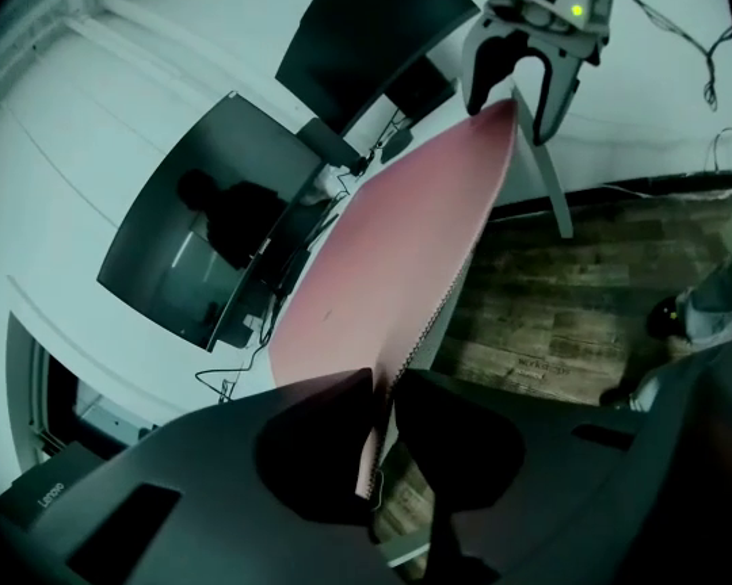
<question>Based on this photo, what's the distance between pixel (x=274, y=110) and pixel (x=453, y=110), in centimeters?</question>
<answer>It's about 69.9 centimeters.</answer>
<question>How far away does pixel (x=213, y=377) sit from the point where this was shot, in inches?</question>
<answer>24.4 inches.</answer>
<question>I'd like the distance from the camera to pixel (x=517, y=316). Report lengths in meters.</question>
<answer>Roughly 0.727 meters from the viewpoint.</answer>
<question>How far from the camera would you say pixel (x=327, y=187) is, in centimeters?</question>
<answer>It's roughly 56.6 centimeters from the lens.</answer>
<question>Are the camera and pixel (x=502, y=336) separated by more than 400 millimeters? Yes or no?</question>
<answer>Yes.</answer>
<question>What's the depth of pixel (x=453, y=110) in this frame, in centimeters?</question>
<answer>About 29.1 centimeters.</answer>
